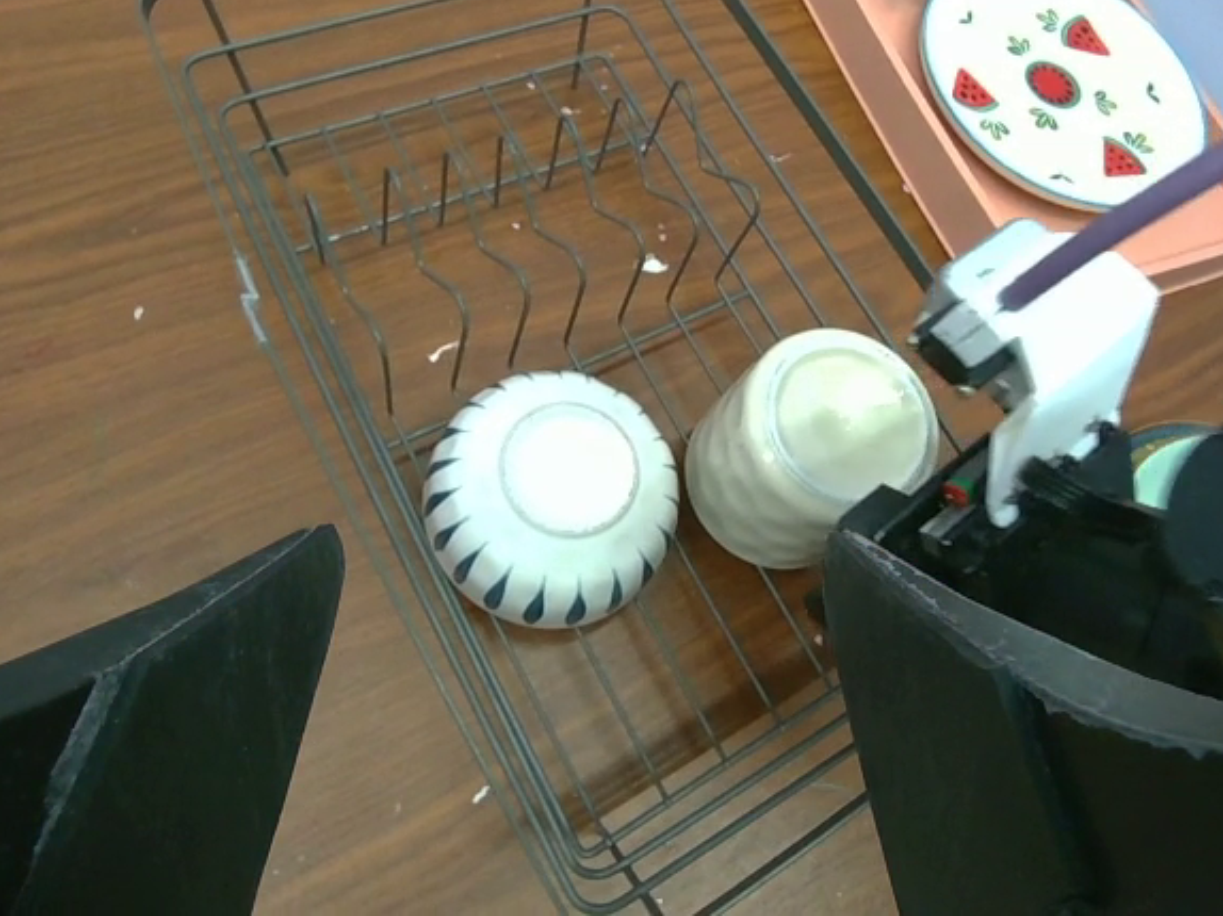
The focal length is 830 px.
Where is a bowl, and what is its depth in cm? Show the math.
Location: (552, 473)
Opposite edges: (439, 443), (664, 556)
Size in the image = √((664 - 439)² + (556 - 443)²) = 252 px
Physical size ≈ 10.2 cm
Distance from the camera = focal length × physical size / size in the image = 830 × 10.2 / 252 = 33.6 cm
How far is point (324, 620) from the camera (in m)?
0.140
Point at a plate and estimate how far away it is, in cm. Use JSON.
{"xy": [1049, 73], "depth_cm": 55.3}
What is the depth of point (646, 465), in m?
0.341
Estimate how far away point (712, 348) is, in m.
0.452
